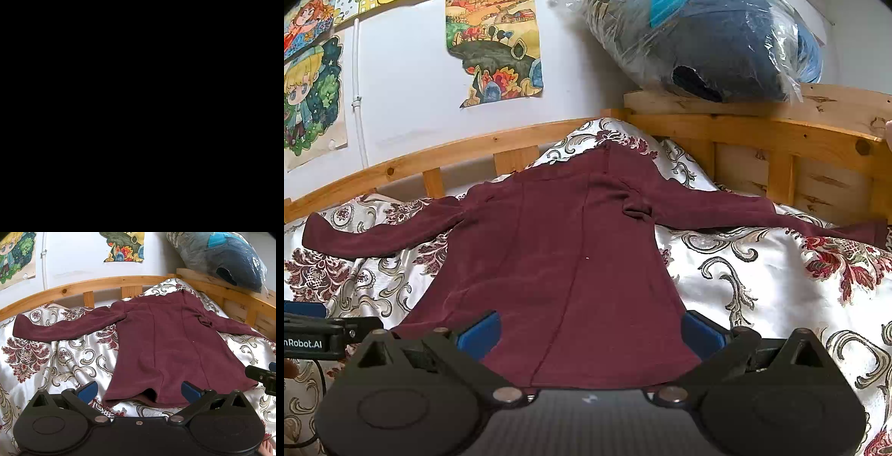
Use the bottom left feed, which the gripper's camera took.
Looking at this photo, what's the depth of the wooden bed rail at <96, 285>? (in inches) 19.9 in.
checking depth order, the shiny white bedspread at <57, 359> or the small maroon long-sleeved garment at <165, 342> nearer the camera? The shiny white bedspread.
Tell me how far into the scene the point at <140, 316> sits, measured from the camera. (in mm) 448 mm.
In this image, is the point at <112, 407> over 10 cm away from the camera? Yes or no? Yes.
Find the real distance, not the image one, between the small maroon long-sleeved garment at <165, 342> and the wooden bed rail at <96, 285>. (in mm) 402 mm.
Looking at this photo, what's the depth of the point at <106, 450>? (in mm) 38 mm.
